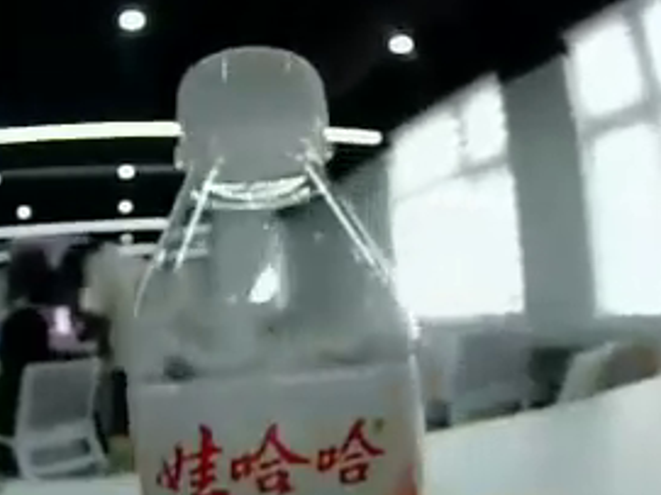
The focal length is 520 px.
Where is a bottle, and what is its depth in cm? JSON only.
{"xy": [274, 352], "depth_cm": 7.8}
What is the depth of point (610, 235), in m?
2.461
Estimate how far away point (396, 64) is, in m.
3.660
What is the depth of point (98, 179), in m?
5.409
